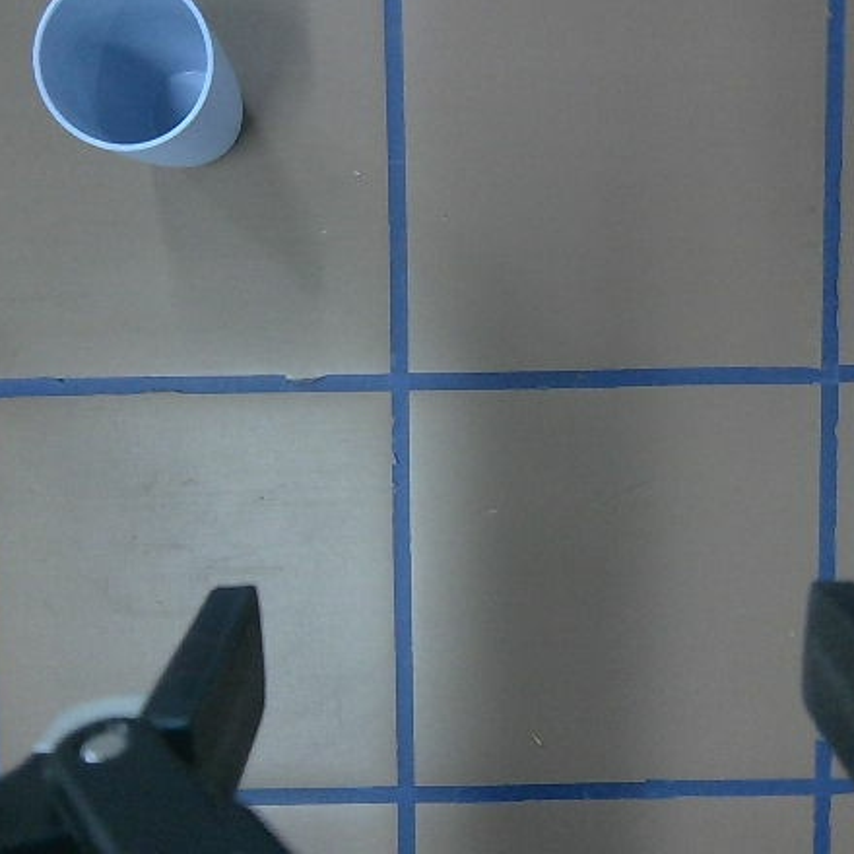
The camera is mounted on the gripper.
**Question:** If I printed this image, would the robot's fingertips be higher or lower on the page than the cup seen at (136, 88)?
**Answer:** lower

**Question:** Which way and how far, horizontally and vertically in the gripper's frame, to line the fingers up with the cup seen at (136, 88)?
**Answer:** 193mm left, 126mm up

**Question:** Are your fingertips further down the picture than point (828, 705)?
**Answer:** no

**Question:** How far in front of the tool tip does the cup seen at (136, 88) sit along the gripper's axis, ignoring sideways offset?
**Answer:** about 349mm

